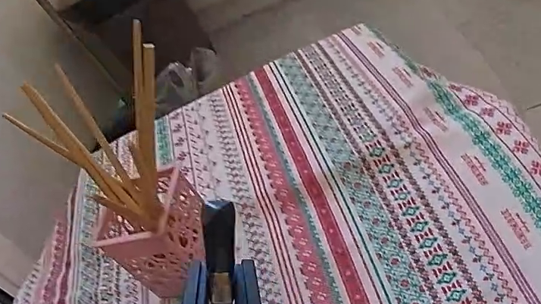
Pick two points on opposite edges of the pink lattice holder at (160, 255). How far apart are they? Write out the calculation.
True size ≈ 9.6 cm
Edges: (126, 271), (192, 187)
Apparent size = √((192 − 126)² + (271 − 187)²) = 107 px
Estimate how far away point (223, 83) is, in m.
1.16
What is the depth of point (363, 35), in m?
0.56
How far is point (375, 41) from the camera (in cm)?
54.1
